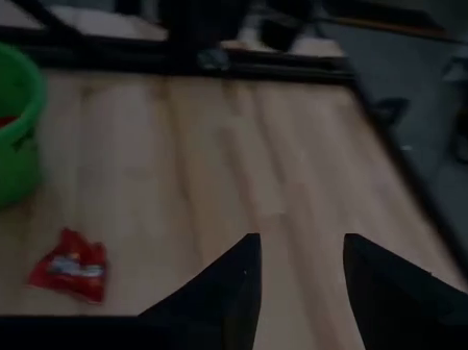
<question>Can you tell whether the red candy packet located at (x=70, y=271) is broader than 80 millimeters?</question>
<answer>no</answer>
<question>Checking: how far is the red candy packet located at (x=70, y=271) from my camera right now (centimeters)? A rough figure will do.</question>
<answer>The depth is 35 centimeters.</answer>
